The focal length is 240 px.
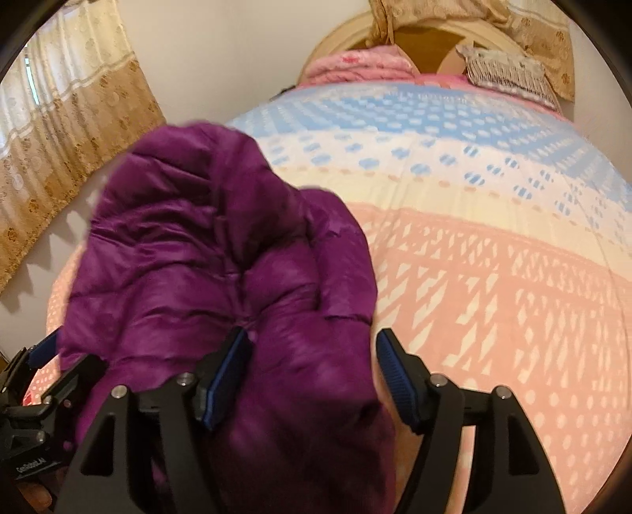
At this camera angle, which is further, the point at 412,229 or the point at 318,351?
the point at 412,229

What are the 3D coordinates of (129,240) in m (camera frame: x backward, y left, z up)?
(-0.121, 0.112, 0.019)

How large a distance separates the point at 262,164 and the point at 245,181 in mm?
14

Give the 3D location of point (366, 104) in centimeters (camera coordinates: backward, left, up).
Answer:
(-58.8, -17.5, 49.5)

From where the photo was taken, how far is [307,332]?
105 millimetres

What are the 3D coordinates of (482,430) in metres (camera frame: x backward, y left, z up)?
(-0.055, -0.062, -0.057)

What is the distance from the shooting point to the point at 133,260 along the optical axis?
0.391 ft

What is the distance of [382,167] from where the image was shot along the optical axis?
319 mm

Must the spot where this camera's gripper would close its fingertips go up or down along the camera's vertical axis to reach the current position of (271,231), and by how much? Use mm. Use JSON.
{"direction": "up", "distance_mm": 58}

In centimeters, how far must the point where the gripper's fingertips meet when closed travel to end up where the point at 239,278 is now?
5.2

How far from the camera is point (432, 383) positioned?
0.069 meters

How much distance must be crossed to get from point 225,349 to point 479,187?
0.345 meters

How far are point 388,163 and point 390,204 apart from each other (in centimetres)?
10.8

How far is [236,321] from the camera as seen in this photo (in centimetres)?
12.2

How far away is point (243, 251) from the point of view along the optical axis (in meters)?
0.132

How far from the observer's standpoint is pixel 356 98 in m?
0.663

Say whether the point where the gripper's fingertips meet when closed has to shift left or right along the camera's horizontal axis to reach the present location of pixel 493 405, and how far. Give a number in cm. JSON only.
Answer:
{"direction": "right", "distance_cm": 6.2}

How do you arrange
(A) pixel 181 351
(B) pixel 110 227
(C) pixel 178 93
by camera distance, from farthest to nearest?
(C) pixel 178 93 > (B) pixel 110 227 > (A) pixel 181 351

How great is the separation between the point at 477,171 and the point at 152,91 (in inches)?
70.63

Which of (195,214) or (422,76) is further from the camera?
(422,76)

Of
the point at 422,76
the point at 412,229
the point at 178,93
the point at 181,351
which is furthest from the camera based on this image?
the point at 178,93

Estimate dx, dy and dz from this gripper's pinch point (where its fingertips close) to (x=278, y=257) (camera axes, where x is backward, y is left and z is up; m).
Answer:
(-0.003, 0.018, 0.043)

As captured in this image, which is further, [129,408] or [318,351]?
[318,351]

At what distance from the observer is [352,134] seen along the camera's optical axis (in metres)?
0.426

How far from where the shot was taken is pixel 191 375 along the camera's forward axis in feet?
0.241

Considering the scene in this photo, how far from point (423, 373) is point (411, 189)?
257 mm
